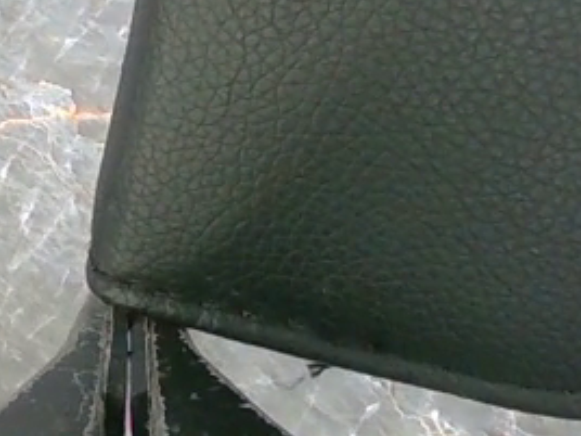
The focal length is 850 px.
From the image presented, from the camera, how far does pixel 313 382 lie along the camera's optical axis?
12.01 inches

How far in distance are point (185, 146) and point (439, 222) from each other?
0.034 metres

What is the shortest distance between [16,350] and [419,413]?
6.06 inches

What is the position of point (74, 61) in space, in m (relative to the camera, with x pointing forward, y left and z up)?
(0.381, 0.100, 0.072)

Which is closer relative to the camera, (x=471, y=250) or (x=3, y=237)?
(x=471, y=250)

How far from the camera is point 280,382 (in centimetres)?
30.7

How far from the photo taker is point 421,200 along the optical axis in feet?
0.366

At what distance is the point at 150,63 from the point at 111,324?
0.037m

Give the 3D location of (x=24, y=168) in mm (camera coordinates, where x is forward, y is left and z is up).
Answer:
(362, 117, 22)

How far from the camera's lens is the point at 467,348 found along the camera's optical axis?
0.381ft

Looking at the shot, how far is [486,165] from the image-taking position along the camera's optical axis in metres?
0.111

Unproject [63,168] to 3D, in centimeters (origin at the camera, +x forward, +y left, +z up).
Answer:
(35.8, 9.8, 2.2)

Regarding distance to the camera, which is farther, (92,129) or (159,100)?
(92,129)

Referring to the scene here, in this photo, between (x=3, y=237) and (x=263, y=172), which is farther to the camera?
(x=3, y=237)

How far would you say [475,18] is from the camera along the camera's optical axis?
0.107 m

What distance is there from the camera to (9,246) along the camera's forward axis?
1.137ft

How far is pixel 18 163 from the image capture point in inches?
14.30

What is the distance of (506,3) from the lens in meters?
0.107

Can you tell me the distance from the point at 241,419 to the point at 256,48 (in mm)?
46
